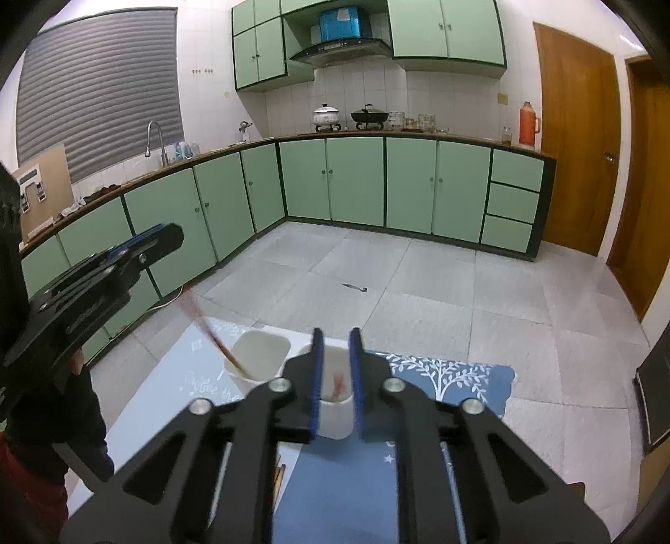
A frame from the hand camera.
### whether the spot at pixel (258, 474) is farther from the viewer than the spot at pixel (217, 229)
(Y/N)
N

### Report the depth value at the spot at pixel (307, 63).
about 170 centimetres

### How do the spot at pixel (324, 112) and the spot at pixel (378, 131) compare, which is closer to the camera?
the spot at pixel (378, 131)

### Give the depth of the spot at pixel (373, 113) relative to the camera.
about 168 centimetres

